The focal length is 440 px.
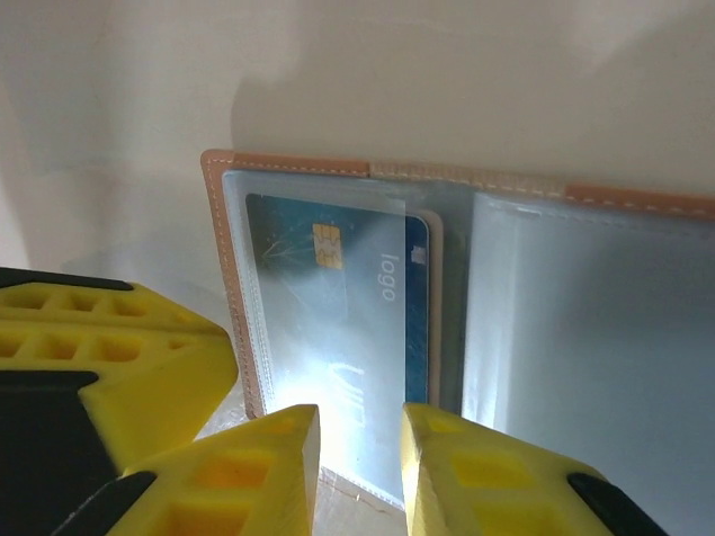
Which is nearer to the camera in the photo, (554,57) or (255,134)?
(554,57)

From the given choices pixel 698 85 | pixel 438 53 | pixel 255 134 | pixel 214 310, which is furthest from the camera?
pixel 214 310

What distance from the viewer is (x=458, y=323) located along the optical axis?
0.316 feet

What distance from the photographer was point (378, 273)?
102 mm

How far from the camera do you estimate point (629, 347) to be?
7.7 centimetres

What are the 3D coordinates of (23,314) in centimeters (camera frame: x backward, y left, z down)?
(-10.6, 8.1, 1.1)

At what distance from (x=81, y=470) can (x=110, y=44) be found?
0.443 feet

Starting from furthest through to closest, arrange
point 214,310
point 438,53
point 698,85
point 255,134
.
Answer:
point 214,310
point 255,134
point 438,53
point 698,85

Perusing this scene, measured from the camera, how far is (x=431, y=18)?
3.35 inches

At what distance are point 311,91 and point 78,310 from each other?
85mm

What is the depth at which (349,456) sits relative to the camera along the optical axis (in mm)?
135

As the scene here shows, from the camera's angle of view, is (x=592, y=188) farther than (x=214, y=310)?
No

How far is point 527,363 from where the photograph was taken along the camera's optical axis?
89mm

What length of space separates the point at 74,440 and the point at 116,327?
0.093 ft

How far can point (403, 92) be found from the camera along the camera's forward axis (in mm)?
94

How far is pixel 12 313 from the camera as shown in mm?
105

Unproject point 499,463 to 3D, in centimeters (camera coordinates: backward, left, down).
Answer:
(-7.1, -2.3, 3.1)

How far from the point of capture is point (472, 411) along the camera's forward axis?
0.102 metres

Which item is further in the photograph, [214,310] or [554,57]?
[214,310]

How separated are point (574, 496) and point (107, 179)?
7.79 inches

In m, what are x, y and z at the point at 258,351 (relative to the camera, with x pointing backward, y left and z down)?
(-0.148, 0.033, 0.028)

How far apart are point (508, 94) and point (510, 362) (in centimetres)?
5.3

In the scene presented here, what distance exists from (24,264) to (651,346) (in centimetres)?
36.7
